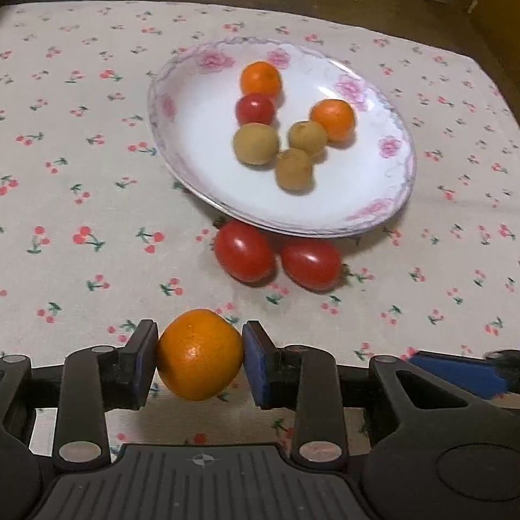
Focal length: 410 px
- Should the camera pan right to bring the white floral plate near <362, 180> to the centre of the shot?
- yes
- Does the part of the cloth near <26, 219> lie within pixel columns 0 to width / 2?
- yes
